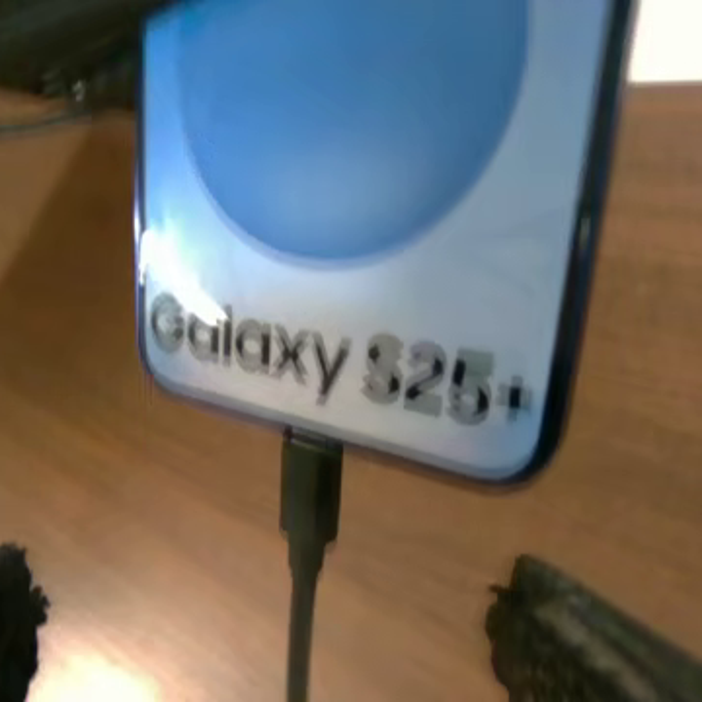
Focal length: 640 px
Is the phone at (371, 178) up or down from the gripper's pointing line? up
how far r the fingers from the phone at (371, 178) 60 millimetres
